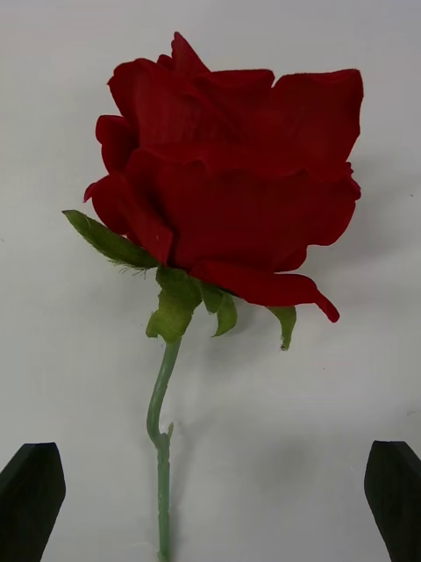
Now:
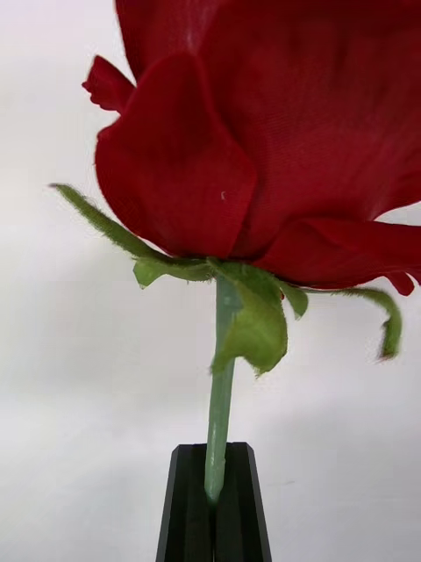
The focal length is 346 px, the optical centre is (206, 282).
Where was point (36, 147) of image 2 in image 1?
[98, 42]
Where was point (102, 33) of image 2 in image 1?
out of view
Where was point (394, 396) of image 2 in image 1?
out of view
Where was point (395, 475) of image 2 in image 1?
out of view
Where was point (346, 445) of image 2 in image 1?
out of view
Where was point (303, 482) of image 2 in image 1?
out of view
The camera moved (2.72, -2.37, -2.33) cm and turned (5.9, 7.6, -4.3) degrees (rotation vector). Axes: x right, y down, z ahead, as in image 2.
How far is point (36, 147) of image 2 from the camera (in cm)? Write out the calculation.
In image 1: (98, 42)
Lens distortion: small
Without the rotation = (98, 42) rotated by (-5.9, -7.6, 4.3) degrees = (71, 73)
Shift in y = 73 − 147 = -74 px
Pixels from centre = 73 − 282 = -209 px
Depth = (focal length × move down − pixels from centre × move ahead) ÷ shift = (346 × (-2.37) − (-209) × (-2.33)) ÷ (-74) = (-820.02 − 486.97) ÷ (-74) = -1306.99 ÷ (-74) = 17.7 cm
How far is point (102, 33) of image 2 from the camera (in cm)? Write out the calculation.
In image 1: out of view, so can't triangulate
Depth by eye ≈ 17.3 cm
